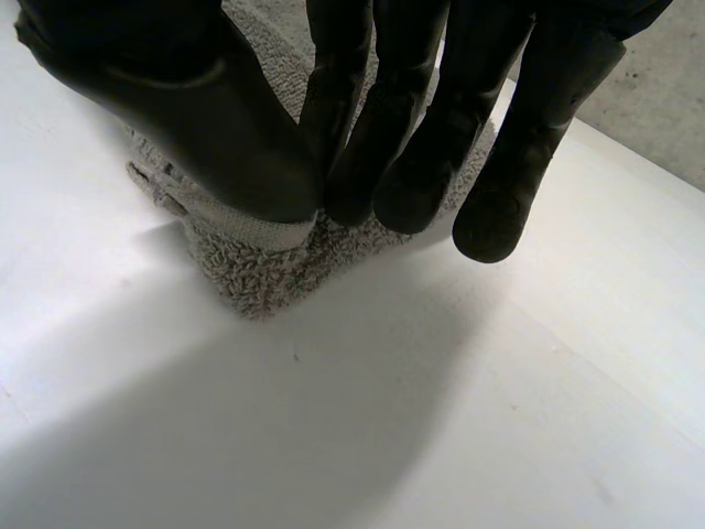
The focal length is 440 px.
closer one (the spot at (620, 159), the spot at (607, 96)) = The spot at (620, 159).
camera range to the spot at (636, 114) = 57.8 cm.
camera-to-spot at (675, 87) distance = 54.5 cm.
the spot at (666, 39) depth estimate = 53.5 cm.
viewer distance to the spot at (673, 71) = 54.1 cm.
the spot at (614, 155) distance to camera = 51.5 cm.
